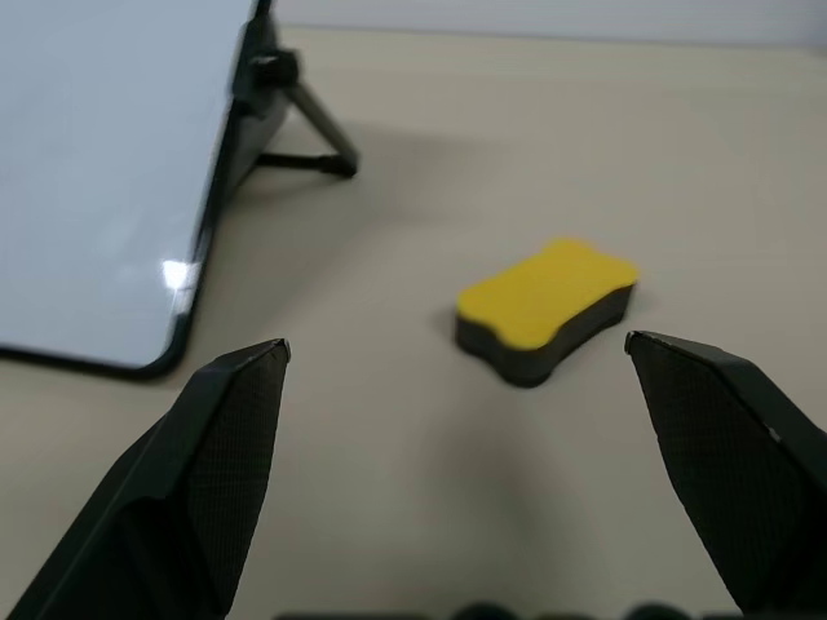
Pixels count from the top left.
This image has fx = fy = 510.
What's the range from the camera to the yellow eraser?
A: 26 cm B: 17 cm
Answer: B
Edge to edge, how wide is the yellow eraser?
A: 4 cm B: 2 cm
Answer: A
